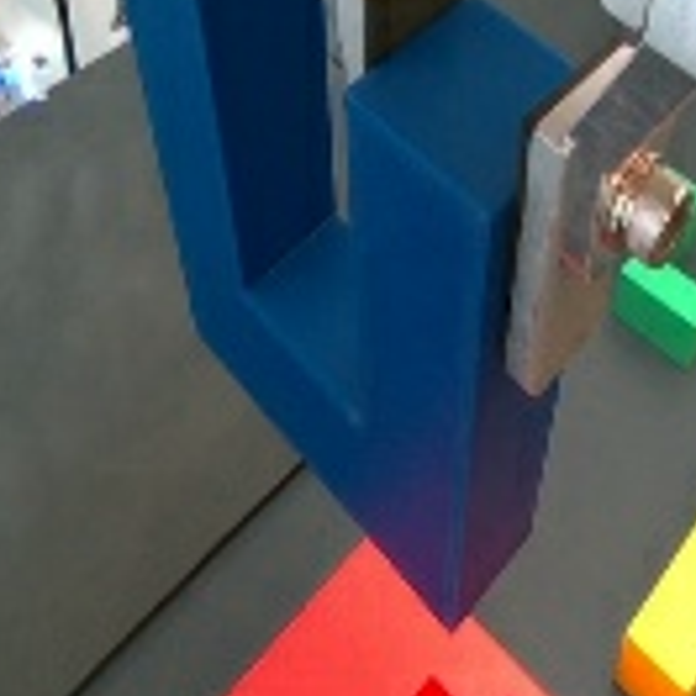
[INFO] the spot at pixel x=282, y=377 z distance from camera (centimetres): 21.2
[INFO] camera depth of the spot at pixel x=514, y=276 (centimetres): 13.4
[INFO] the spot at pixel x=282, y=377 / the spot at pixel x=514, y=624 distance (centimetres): 28.1
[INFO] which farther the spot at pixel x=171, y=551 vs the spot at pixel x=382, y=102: spot at pixel x=171, y=551
